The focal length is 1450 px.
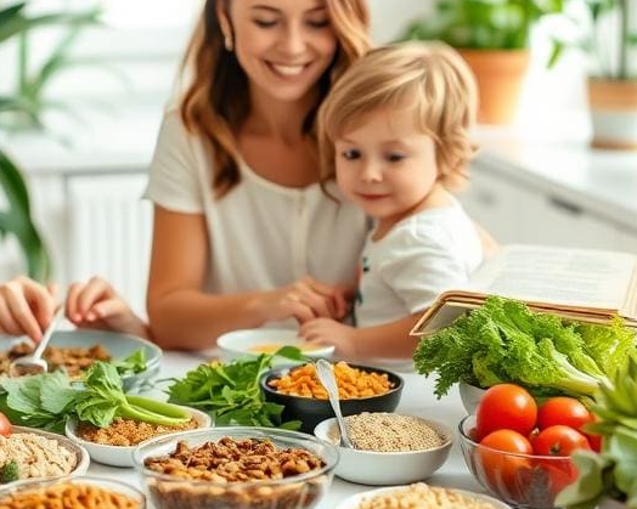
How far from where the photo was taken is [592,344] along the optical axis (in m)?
1.61

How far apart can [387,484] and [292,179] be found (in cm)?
98

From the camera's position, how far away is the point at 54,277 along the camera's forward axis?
13.0ft

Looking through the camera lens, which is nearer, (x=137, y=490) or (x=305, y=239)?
(x=137, y=490)

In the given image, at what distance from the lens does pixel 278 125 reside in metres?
2.41

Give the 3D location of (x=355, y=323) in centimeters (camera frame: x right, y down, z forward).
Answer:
(5, 10, 213)

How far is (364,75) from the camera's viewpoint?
2051 millimetres

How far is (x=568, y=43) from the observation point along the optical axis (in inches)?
148

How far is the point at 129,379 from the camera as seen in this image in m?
1.75

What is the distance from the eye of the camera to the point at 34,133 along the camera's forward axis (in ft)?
13.1

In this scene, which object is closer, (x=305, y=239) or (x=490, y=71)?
(x=305, y=239)

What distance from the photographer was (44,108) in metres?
3.84

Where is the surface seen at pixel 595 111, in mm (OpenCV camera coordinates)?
(678, -352, 3594)

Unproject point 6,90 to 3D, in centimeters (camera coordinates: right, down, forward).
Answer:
(-87, -46, 401)

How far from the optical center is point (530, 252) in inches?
74.4

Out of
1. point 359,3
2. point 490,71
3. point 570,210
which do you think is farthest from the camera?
point 490,71

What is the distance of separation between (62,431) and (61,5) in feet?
9.31

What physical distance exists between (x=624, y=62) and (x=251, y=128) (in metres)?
1.45

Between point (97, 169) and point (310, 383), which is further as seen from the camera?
point (97, 169)

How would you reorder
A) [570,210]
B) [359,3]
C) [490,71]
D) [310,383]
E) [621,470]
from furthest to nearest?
[490,71], [570,210], [359,3], [310,383], [621,470]

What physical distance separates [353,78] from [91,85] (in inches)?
93.6

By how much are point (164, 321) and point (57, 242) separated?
73.4 inches

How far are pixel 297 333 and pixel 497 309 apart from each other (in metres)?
0.47
